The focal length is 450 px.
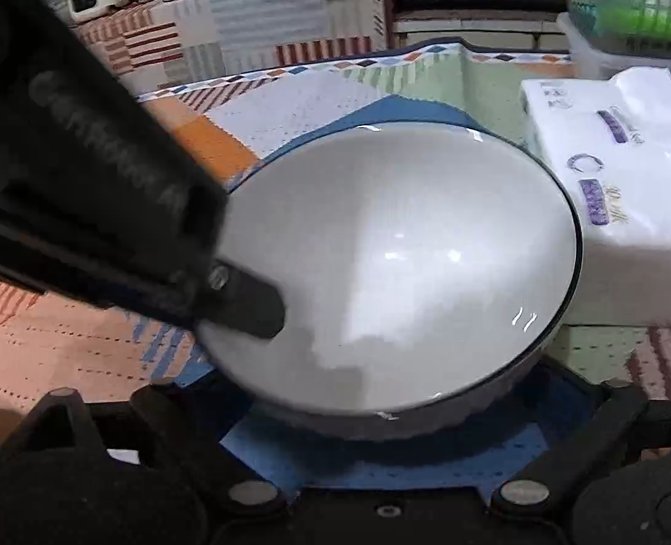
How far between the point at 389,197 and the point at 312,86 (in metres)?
0.270

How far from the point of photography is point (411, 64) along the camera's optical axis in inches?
15.33

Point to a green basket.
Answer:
(634, 7)

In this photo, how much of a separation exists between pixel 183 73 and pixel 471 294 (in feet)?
4.229

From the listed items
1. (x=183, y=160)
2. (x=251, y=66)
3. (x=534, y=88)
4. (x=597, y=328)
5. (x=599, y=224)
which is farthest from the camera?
(x=251, y=66)

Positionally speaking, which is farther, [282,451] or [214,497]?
[282,451]

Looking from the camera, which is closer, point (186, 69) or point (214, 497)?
point (214, 497)

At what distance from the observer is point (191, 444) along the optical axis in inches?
2.79

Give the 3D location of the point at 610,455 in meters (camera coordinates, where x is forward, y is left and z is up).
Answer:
(0.065, -0.047, -0.033)

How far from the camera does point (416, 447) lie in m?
0.144

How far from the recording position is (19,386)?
0.196 meters

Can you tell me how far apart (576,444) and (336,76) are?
1.294 feet

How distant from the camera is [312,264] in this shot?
159 millimetres

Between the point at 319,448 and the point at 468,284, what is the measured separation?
7.5cm

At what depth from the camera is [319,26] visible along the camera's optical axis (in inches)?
41.47

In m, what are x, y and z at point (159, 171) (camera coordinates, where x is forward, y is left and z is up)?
(0.067, 0.028, 0.015)

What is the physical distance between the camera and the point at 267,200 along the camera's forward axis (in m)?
0.155

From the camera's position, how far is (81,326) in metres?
0.222

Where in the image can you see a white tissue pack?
(653, 212)
